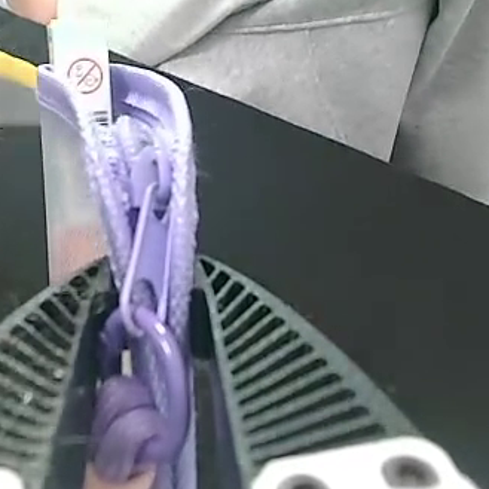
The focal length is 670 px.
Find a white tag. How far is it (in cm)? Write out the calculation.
Pixel: (78, 51)
Edges: (56, 74), (108, 71)
Size in pixels = sqrt((108 - 56)**2 + (74 - 71)**2) = 52 px
Actual size ~ 1.2 cm
Distance = focal length * actual size / size in pixels = 670 * 1.2 / 52 = 15.5 cm
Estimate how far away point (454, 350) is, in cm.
38.9
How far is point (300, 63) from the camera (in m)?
0.559
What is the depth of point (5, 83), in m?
0.214
